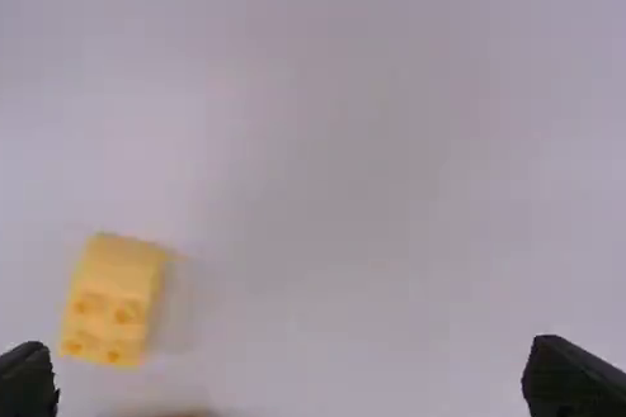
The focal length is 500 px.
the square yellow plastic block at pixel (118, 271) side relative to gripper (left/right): left
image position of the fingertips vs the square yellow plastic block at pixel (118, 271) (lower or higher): lower
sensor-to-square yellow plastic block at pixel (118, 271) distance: 8 in
